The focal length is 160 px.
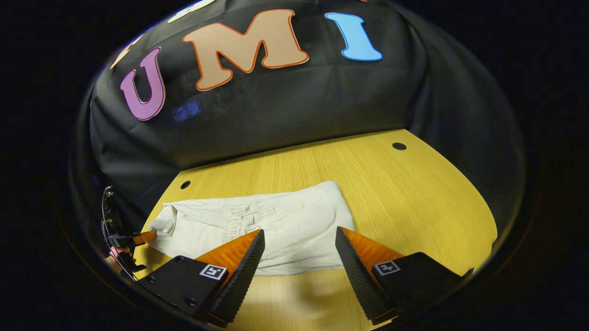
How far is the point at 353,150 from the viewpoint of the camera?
49.0cm

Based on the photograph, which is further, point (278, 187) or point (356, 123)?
point (356, 123)

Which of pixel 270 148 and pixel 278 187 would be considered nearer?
pixel 278 187

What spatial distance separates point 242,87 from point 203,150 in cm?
31.0

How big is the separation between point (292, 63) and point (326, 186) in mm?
429

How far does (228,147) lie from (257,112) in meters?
0.189

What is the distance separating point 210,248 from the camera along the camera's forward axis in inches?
9.49

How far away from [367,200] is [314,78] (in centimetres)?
43.5

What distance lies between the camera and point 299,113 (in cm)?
48.7

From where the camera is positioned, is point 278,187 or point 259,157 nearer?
point 278,187

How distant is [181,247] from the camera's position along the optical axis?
0.237 m

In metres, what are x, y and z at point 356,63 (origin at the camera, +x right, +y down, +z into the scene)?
(0.209, -0.400, 0.375)

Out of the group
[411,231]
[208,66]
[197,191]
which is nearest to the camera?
[411,231]

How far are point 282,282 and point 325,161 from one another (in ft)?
1.270

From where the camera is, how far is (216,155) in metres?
0.548

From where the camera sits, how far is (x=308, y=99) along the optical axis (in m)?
0.457

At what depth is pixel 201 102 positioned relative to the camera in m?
0.402

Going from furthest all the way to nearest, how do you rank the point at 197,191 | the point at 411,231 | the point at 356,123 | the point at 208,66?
the point at 356,123 > the point at 197,191 > the point at 208,66 > the point at 411,231

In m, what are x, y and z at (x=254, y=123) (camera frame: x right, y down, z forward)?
(-0.136, -0.164, 0.488)

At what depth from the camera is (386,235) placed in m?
0.224

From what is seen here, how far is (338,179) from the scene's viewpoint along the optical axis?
0.390 m

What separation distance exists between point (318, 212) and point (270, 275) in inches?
6.86

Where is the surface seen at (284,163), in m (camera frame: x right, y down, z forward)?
(-0.031, -0.007, 0.490)
